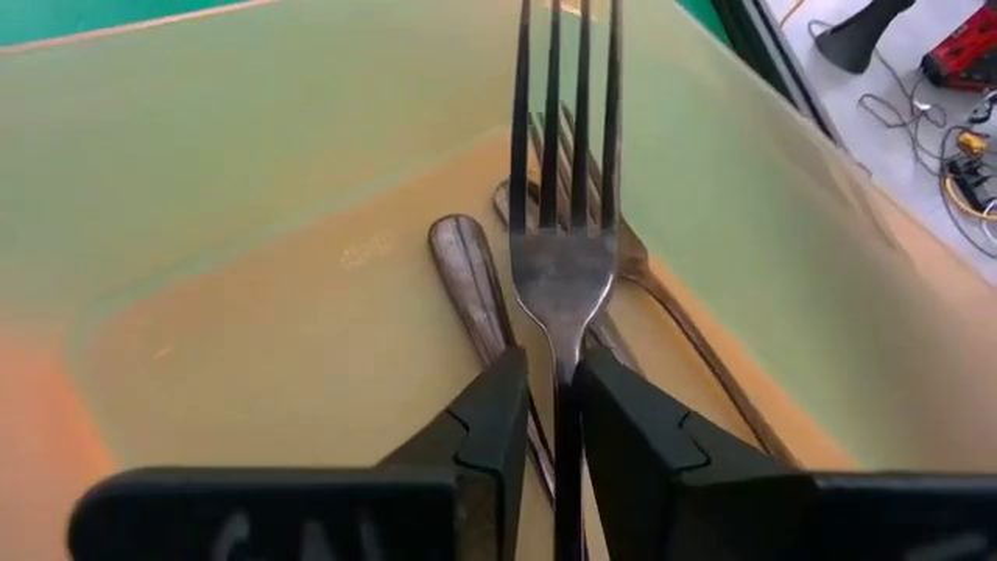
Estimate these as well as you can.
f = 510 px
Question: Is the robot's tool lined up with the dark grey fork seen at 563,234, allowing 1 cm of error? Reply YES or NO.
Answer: NO

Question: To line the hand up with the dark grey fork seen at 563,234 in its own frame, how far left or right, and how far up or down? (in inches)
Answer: right 0.1 in / up 1.1 in

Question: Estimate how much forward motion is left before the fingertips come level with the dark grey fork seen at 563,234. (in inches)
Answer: 0.3 in

